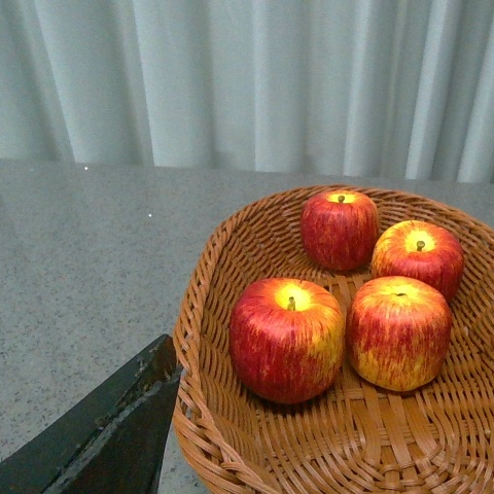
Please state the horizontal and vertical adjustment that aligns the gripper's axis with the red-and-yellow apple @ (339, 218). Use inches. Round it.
1 to the right; 3 down
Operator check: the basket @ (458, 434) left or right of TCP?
right
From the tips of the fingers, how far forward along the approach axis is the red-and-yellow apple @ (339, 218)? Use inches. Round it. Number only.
9
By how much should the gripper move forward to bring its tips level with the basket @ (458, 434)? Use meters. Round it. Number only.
0.07
